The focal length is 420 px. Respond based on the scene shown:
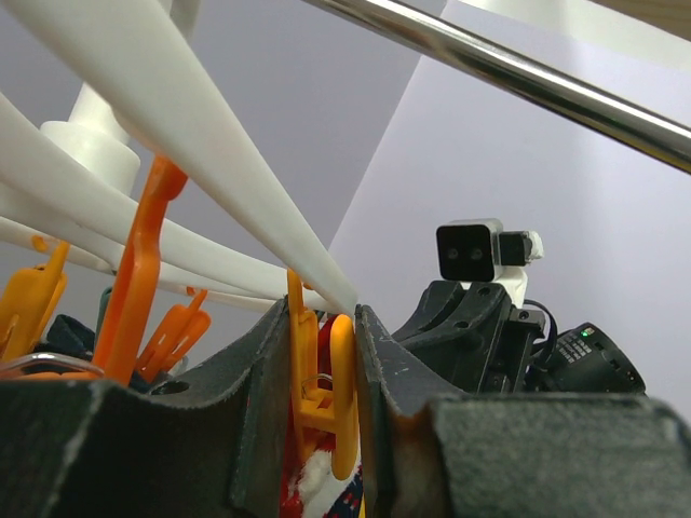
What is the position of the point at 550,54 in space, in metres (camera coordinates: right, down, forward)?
(0.360, -0.362, 0.729)

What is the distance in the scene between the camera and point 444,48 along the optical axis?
12.6 cm

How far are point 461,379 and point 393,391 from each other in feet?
0.570

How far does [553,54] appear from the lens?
72.6 centimetres

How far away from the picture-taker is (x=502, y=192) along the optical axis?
0.762m

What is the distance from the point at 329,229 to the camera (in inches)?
36.13

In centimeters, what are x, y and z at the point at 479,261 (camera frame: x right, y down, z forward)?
(9.4, 0.0, 29.2)

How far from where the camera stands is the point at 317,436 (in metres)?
0.145

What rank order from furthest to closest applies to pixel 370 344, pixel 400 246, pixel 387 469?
pixel 400 246 → pixel 370 344 → pixel 387 469

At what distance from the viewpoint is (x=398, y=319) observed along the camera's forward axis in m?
0.860

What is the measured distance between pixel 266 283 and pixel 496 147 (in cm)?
71.2

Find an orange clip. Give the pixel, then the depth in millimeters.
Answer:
[341,389], 130 millimeters

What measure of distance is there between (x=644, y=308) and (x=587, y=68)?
0.404 metres

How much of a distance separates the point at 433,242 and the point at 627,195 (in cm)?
32.7

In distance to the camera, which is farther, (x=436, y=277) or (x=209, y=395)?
(x=436, y=277)

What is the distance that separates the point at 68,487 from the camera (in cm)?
3.2

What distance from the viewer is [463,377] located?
0.234 meters

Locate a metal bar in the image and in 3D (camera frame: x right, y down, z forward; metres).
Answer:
(518,76), at (0.051, -0.054, 0.122)

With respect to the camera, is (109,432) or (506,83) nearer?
(109,432)
